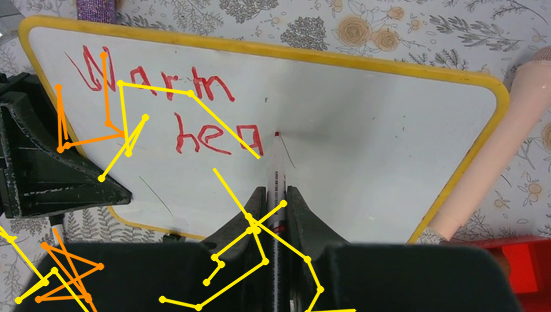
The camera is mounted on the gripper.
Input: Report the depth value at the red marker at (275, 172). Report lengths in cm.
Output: 13.6 cm
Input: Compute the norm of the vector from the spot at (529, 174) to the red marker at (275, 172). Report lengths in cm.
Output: 33.1 cm
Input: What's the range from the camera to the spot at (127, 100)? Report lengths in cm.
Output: 19.7 cm
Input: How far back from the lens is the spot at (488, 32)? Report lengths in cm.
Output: 33.4 cm
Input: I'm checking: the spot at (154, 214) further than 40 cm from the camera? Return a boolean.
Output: False
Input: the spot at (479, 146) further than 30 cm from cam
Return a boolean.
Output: False
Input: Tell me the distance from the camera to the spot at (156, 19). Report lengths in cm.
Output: 36.4 cm
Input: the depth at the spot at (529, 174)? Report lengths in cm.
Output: 31.0 cm
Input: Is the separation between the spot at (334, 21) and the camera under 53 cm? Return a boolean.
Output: True
